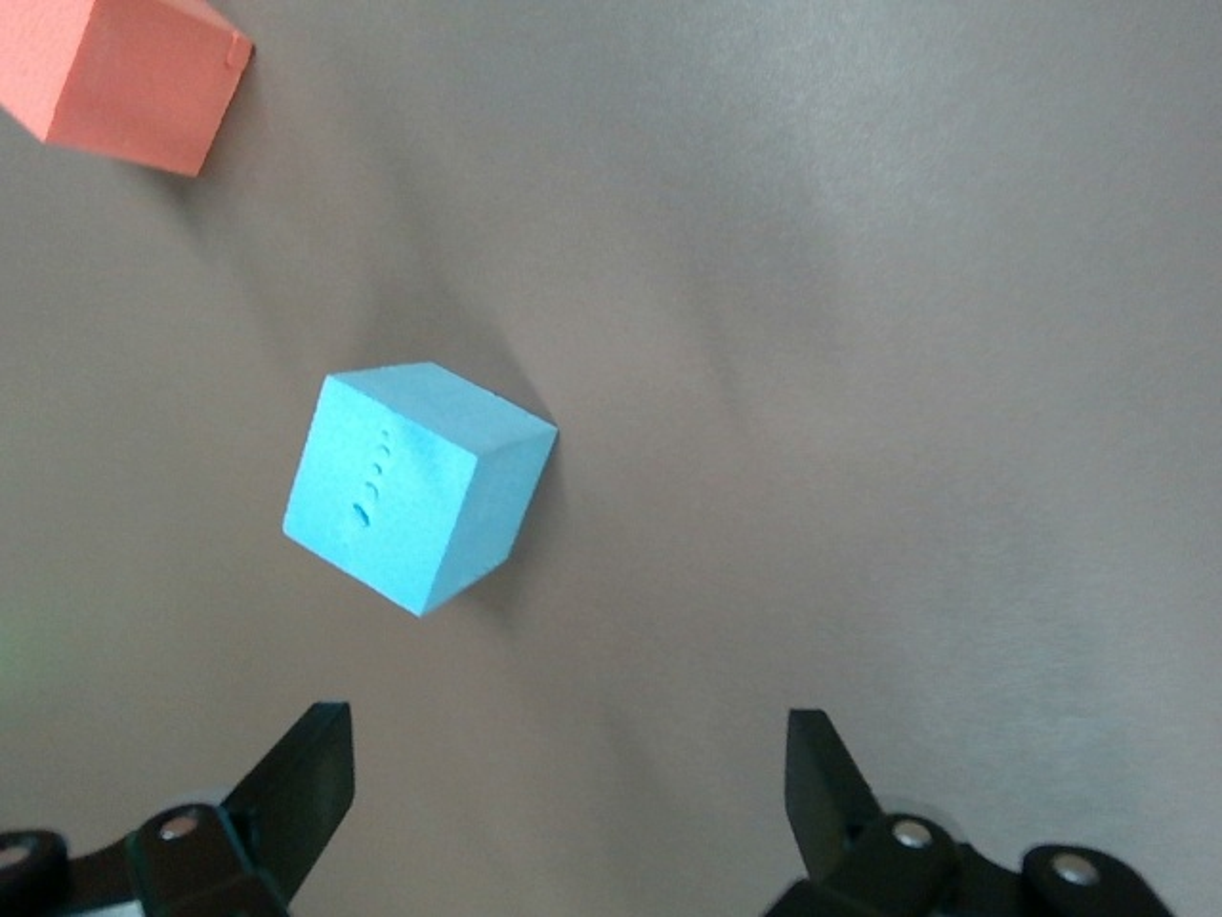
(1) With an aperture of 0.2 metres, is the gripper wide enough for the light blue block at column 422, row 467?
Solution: yes
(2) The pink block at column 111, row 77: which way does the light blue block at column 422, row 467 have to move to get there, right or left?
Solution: left
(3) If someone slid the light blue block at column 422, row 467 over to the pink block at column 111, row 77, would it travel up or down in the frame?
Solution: up
